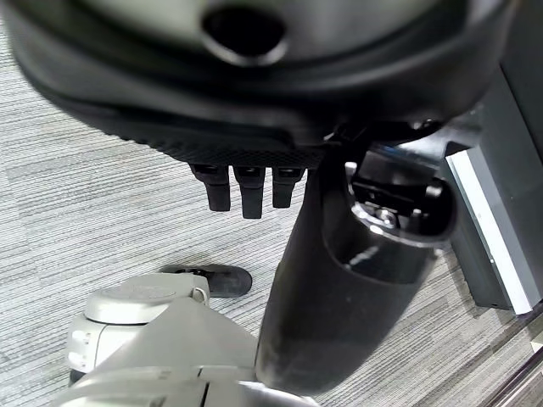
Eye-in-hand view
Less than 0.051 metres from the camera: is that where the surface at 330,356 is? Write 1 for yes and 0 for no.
0

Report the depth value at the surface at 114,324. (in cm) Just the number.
23.5

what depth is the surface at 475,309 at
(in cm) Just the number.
76.5

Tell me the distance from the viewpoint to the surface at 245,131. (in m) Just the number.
0.064

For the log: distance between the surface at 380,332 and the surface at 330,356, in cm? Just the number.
1.8

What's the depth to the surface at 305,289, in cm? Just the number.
7.8

